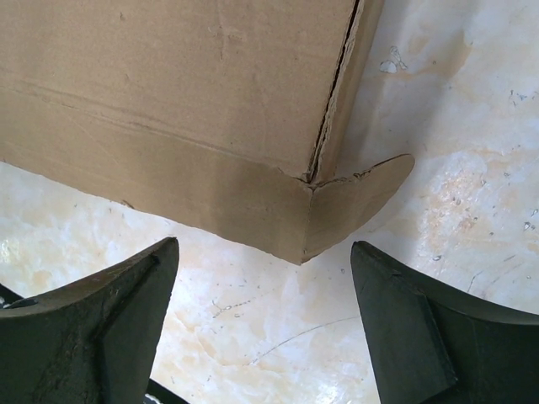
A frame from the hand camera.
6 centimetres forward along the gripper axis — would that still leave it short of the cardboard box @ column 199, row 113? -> No
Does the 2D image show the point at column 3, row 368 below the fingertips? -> Yes
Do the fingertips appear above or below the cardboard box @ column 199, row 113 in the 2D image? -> Below
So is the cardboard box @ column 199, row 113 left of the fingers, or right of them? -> left
